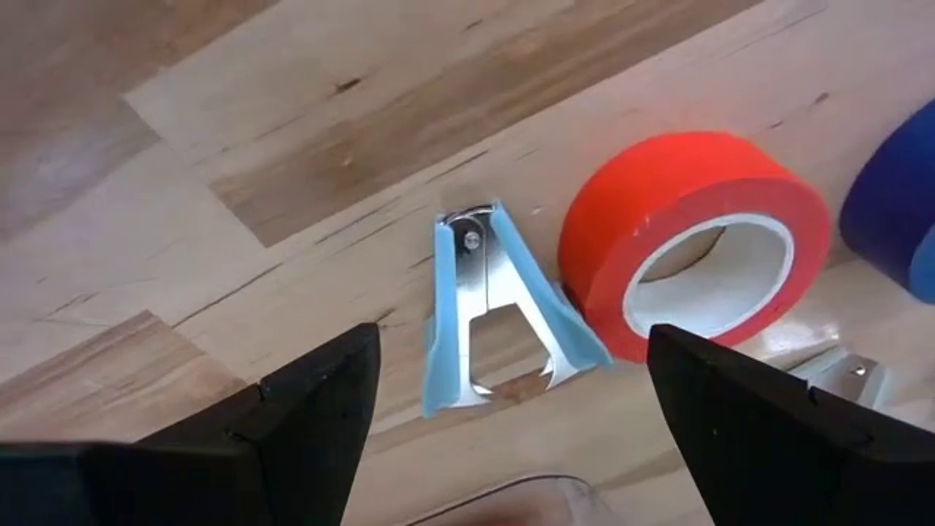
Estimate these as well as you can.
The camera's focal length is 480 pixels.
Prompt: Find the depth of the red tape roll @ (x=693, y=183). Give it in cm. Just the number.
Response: 10

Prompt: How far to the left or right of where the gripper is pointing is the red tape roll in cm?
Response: right by 4

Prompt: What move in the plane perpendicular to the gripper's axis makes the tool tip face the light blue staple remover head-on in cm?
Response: left by 1, up by 1

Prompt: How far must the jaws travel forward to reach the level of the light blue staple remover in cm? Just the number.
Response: 2

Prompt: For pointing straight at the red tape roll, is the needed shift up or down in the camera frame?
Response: up

